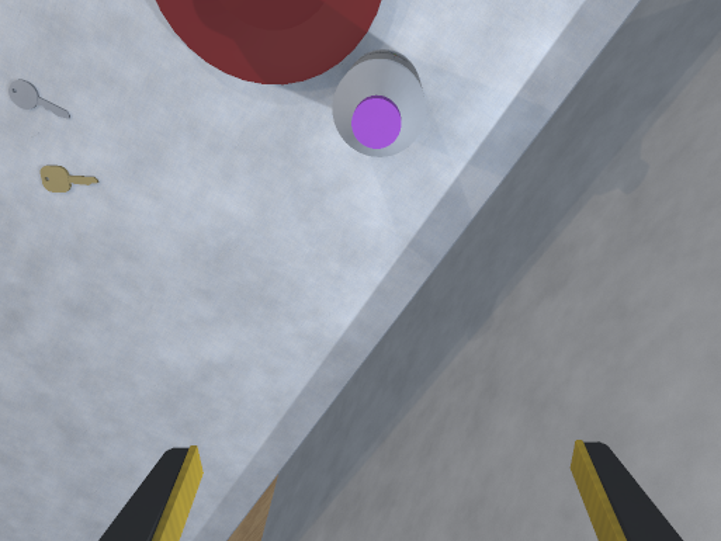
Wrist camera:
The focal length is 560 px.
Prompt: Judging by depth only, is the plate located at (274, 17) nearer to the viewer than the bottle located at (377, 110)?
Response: No

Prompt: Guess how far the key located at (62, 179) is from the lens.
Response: 52.9 cm

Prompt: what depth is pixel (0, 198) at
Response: 54.6 cm

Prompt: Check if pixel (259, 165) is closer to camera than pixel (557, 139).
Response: Yes

